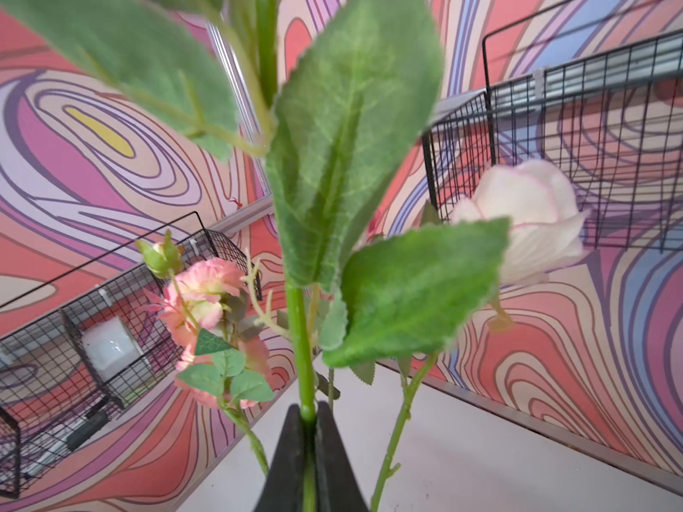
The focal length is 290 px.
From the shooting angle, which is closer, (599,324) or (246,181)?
(599,324)

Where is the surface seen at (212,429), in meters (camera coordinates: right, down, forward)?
(-0.281, 0.352, 0.586)

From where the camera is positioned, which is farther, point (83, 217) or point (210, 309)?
point (83, 217)

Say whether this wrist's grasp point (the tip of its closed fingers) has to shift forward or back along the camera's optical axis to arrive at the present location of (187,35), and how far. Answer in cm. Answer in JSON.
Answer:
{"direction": "back", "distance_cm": 3.7}

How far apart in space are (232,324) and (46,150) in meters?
0.405

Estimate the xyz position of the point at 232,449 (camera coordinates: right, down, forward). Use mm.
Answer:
(-222, 366, 553)

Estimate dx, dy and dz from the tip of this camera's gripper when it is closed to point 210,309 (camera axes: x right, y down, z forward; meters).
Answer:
(-0.095, -0.009, 0.129)

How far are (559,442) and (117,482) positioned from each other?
2.382 ft

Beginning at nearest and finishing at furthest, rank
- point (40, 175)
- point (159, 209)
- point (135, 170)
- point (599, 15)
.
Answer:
point (599, 15), point (40, 175), point (135, 170), point (159, 209)

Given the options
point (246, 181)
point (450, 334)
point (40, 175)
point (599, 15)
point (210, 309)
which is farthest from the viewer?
point (246, 181)

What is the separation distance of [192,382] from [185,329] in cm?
4.0

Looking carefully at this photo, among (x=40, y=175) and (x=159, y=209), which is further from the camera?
(x=159, y=209)

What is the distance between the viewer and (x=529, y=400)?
1.655 feet

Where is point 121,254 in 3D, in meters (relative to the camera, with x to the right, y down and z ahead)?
(-0.371, -0.003, 0.437)

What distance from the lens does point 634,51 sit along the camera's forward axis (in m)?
0.252

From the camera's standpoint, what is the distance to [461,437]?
49.0 cm

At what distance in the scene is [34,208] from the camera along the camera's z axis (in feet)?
1.160

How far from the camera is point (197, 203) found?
0.526 meters

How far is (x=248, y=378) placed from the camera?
20.5cm

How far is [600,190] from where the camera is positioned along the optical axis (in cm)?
34.3

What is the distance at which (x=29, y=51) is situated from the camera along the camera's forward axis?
339 mm

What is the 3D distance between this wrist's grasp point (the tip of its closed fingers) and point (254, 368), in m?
0.131

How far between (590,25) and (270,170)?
0.378m

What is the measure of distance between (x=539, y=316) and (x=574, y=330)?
0.037 meters

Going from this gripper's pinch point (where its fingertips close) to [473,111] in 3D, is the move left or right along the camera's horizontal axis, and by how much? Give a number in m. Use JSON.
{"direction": "right", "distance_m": 0.156}

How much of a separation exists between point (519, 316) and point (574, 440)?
7.48 inches

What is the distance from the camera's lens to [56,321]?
359mm
